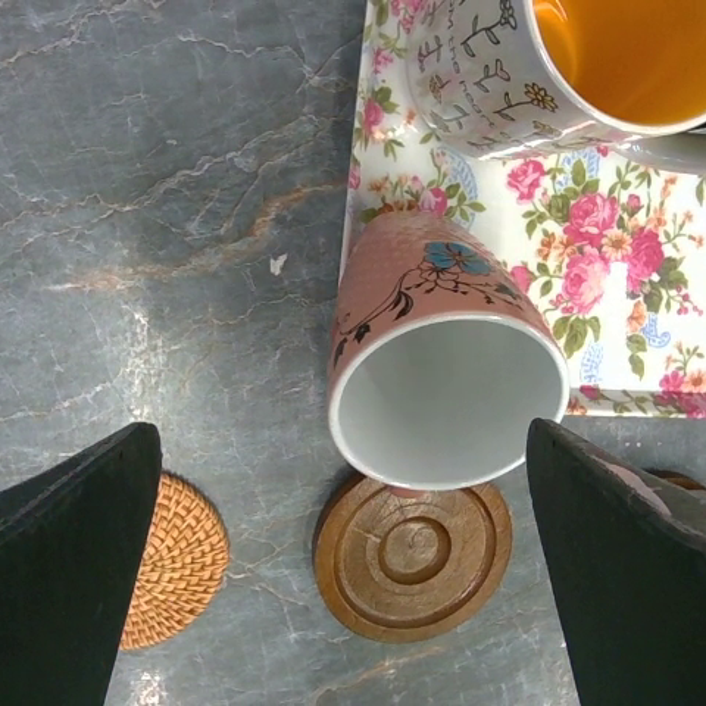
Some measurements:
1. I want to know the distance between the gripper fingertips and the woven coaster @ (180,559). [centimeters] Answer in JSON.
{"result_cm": 20.2}
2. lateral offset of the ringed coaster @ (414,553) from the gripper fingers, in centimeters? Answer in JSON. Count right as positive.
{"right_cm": 3.8}
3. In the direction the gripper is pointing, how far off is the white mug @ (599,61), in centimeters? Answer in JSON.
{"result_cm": 18.8}
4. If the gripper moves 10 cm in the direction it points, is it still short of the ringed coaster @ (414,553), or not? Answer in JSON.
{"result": false}
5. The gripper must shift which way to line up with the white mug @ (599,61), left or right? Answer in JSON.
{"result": "right"}
